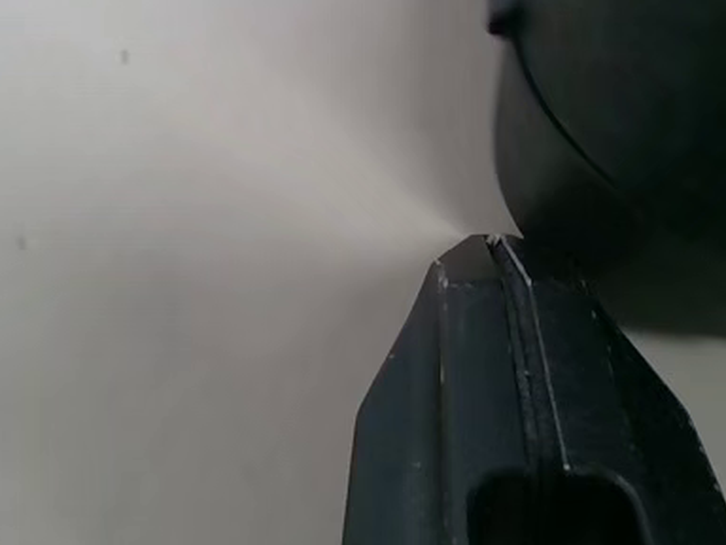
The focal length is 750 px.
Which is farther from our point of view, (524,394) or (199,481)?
(199,481)

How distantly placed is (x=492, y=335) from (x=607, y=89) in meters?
0.03

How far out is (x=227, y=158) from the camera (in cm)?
10.5

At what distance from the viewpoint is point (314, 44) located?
113 millimetres

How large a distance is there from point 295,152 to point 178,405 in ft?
0.12

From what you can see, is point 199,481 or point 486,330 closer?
point 486,330

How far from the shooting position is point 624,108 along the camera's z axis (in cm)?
6.5

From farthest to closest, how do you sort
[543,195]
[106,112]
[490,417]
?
[106,112] → [543,195] → [490,417]

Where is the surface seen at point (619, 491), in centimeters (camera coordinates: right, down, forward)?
(2.0, 1.7, 5.8)

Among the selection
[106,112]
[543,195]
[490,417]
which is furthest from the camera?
[106,112]

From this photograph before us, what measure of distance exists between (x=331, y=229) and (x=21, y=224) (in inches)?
1.61

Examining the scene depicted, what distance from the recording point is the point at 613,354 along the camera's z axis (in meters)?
0.07

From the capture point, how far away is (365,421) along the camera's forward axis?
0.07 metres

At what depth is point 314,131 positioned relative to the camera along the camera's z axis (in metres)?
0.11

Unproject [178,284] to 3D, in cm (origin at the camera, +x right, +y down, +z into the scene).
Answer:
(-2.4, 0.1, 10.0)

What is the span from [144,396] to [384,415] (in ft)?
0.13

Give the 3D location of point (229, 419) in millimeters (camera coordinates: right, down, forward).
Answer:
(-16, 18, 94)

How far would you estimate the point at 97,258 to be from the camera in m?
0.10

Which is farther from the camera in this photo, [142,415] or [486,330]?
[142,415]

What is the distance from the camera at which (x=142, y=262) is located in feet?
0.33

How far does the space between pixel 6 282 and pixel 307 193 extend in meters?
0.04

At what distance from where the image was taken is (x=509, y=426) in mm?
62

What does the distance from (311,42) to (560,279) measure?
0.193 ft
